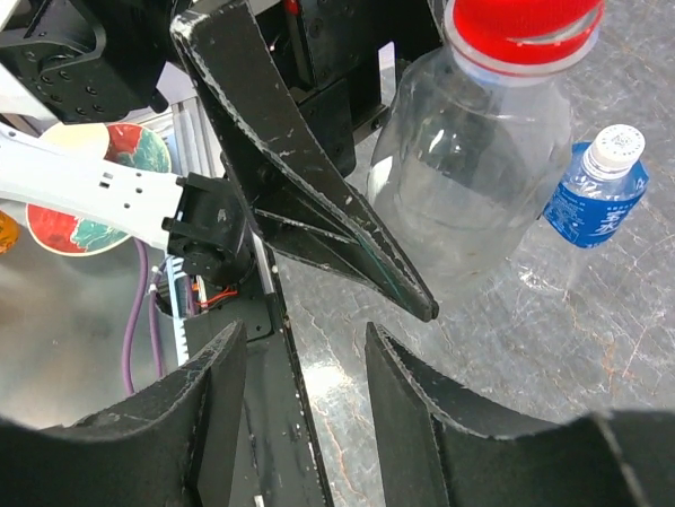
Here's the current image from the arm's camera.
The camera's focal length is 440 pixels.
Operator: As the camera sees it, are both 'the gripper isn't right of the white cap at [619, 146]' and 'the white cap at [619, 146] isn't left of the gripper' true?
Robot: yes
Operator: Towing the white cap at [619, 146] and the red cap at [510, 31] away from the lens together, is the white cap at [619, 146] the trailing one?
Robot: no
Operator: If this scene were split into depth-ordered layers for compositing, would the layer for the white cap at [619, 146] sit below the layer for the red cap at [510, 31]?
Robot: yes
